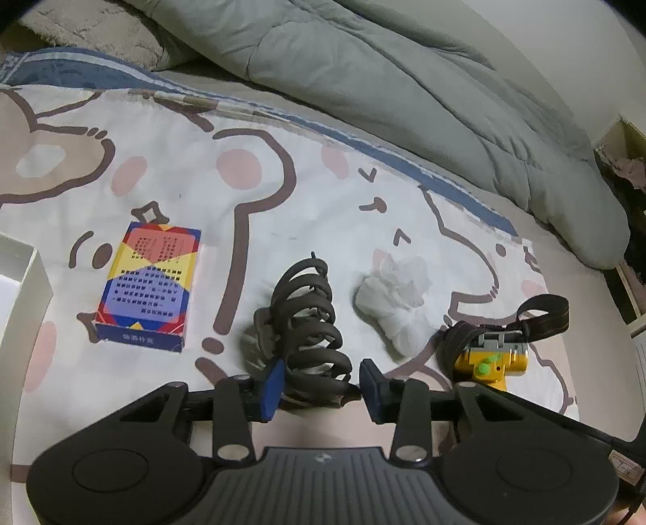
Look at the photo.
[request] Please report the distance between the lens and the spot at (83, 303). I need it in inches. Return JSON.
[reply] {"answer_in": 6.2}
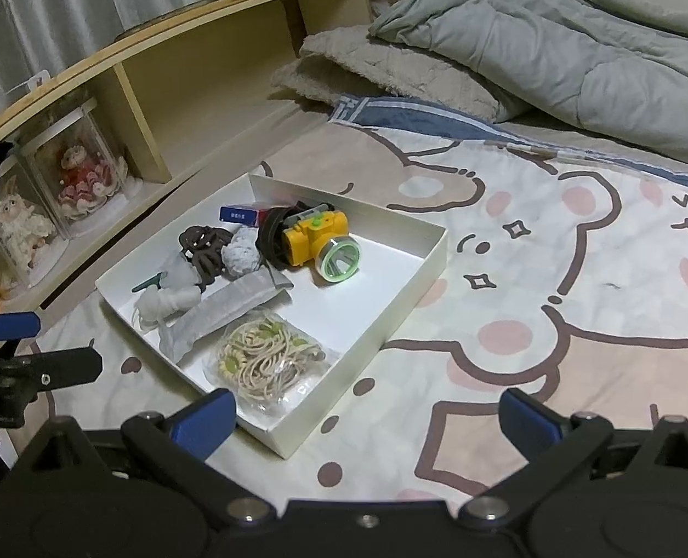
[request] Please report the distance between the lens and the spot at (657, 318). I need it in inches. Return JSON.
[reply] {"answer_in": 11.8}
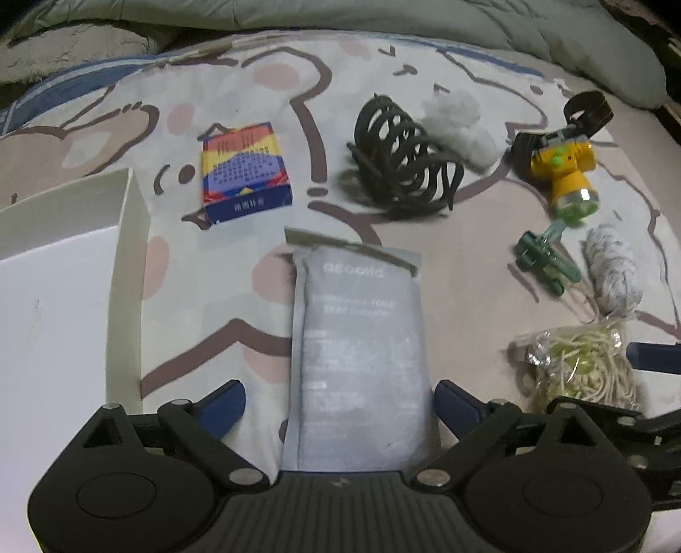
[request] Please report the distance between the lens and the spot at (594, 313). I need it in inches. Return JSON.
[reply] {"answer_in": 7.5}
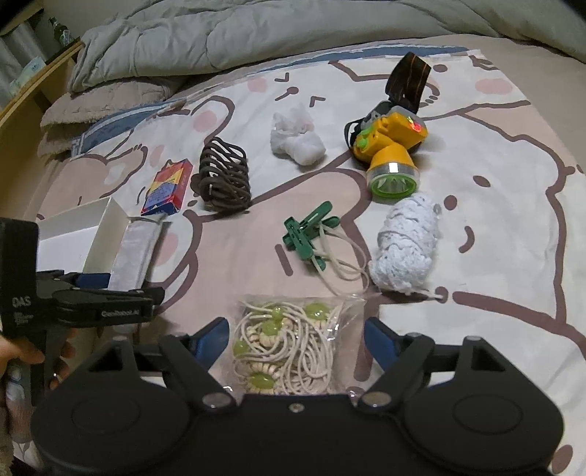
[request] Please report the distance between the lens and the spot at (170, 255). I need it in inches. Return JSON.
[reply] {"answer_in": 11.1}
